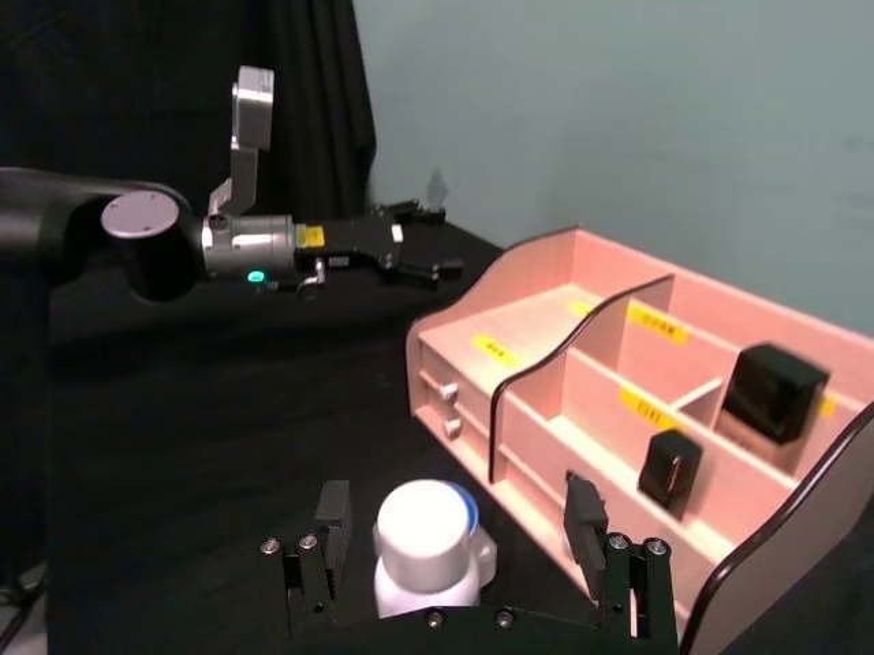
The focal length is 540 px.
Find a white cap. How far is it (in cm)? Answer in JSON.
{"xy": [424, 531], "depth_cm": 19.7}
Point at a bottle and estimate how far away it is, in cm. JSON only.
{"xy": [439, 556], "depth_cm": 19.2}
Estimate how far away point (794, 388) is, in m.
0.268
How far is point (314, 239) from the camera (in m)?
0.476
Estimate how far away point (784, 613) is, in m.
0.314
